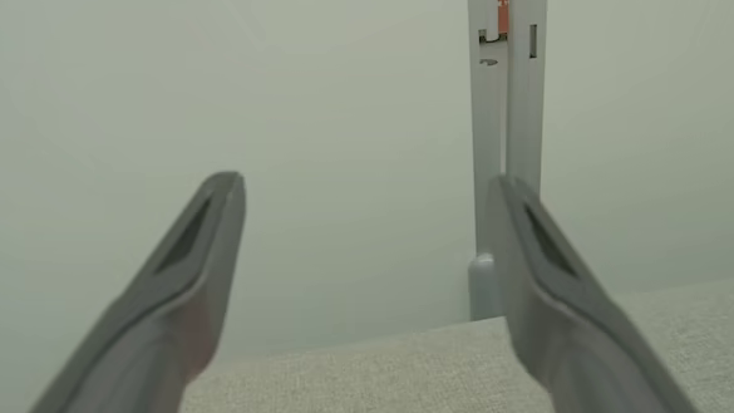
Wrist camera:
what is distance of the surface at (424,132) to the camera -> 25.1 in
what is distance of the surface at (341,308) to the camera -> 28.1 in
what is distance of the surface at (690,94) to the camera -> 26.1 in
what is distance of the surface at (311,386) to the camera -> 15.0 in
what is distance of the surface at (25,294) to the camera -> 25.4 in
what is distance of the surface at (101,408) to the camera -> 2.6 in
